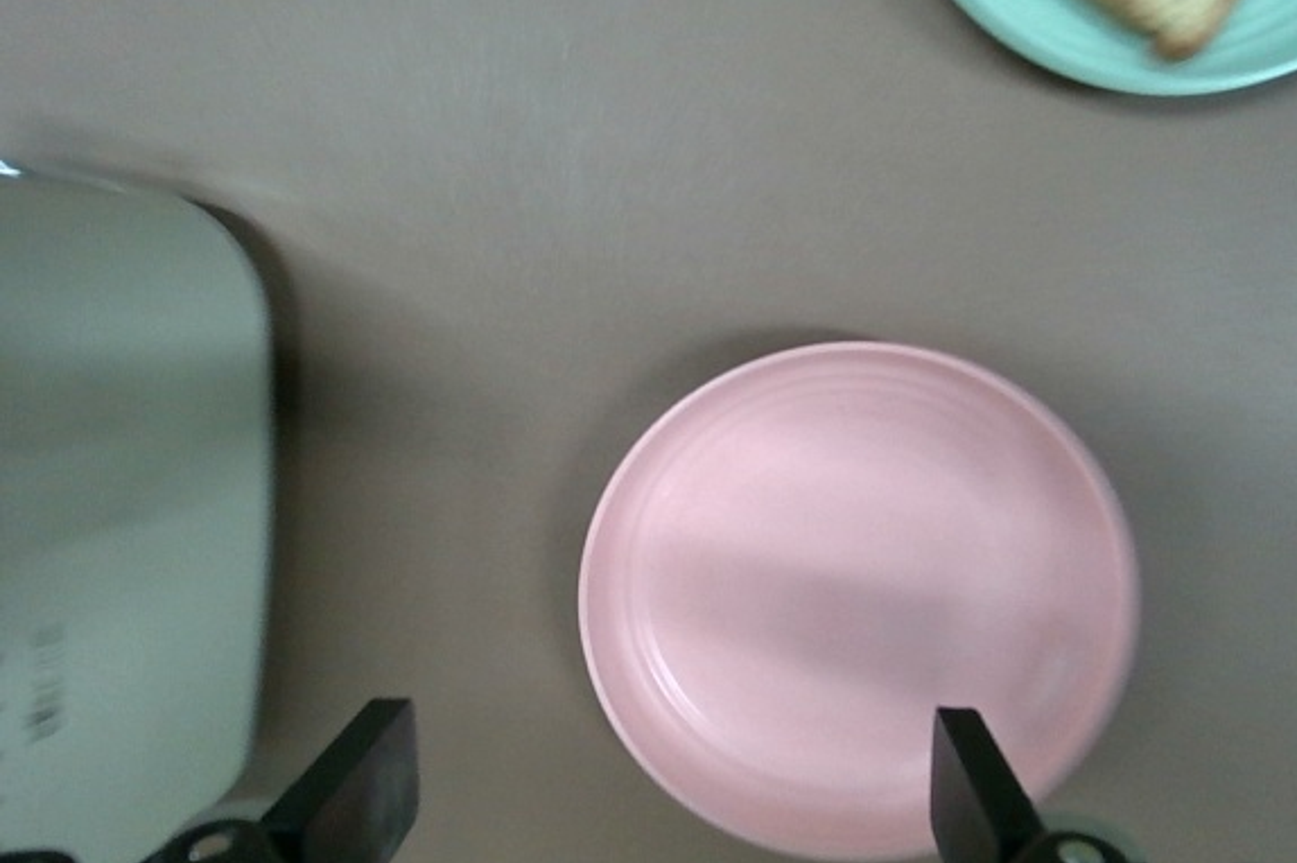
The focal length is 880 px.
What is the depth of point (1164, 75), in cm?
28.6
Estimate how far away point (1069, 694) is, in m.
0.341
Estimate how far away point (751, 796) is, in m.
0.343
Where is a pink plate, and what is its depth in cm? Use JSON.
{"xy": [859, 593], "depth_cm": 33.7}
